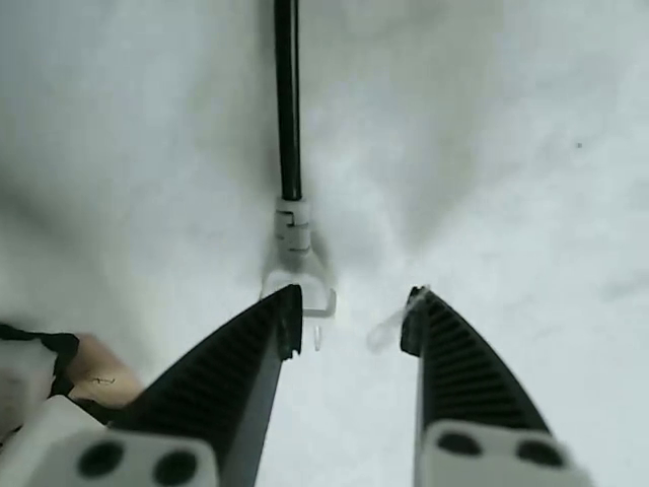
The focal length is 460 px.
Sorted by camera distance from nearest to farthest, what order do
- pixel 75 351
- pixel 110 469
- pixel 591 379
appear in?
1. pixel 110 469
2. pixel 591 379
3. pixel 75 351

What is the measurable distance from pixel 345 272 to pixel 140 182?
6.5cm

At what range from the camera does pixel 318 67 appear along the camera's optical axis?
4.38 inches

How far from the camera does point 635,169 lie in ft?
0.385

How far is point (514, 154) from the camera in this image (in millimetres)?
118

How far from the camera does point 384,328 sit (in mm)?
149

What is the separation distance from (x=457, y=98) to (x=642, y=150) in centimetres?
4.8

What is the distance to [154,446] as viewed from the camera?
75 mm

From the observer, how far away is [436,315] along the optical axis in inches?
4.58

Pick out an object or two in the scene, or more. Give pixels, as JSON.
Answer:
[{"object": "small clear two-prong plug", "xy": [299, 272]}]

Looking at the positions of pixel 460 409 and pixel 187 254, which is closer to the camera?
pixel 460 409

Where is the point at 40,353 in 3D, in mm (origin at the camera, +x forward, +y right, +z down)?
(172, -104, 43)

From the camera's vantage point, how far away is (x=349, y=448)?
0.180 m

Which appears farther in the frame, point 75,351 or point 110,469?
point 75,351

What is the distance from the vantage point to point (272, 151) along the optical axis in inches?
4.84

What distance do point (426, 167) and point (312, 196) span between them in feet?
0.103

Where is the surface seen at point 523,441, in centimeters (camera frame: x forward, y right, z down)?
(7.7, 3.4, 3.4)

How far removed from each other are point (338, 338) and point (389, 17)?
0.317 ft
